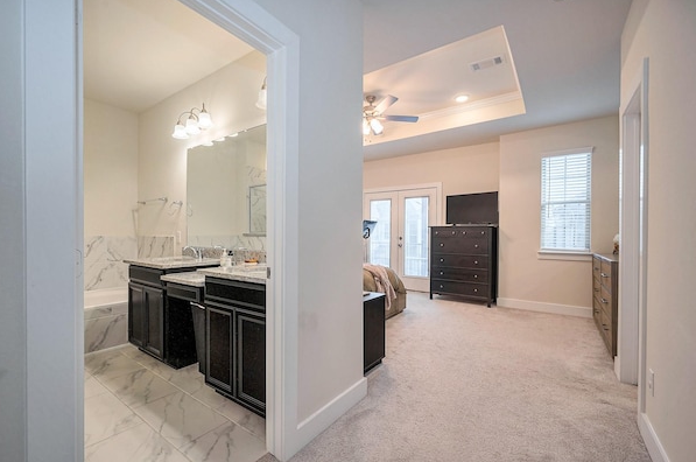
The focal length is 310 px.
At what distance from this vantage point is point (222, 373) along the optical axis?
6.83ft

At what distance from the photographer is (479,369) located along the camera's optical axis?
259 centimetres

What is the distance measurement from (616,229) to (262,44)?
15.3 feet

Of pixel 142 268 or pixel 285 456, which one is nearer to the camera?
pixel 285 456

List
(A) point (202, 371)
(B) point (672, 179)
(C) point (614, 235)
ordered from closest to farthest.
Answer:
(B) point (672, 179)
(A) point (202, 371)
(C) point (614, 235)

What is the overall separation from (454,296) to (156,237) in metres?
4.50

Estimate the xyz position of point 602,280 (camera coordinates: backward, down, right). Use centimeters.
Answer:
(-313, 51, 259)

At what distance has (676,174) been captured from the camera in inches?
52.7

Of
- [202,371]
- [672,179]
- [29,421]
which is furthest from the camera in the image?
[202,371]

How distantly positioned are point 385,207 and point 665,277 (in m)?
4.98

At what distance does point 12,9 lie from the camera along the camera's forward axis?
745 millimetres

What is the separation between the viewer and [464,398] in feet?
7.03

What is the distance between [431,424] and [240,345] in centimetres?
125

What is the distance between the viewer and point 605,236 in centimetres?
404

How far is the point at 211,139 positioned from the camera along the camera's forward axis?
3.40 m

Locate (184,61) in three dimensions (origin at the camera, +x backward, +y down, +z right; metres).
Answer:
(-3.05, -1.65, -1.59)

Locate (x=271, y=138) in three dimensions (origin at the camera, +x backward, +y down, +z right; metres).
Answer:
(-1.58, -0.47, -0.39)

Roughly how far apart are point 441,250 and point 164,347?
157 inches

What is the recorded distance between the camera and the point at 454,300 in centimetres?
516

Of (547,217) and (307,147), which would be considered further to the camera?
(547,217)

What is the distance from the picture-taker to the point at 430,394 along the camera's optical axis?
219 cm

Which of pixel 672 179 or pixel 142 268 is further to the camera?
pixel 142 268

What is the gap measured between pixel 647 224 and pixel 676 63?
2.73 feet
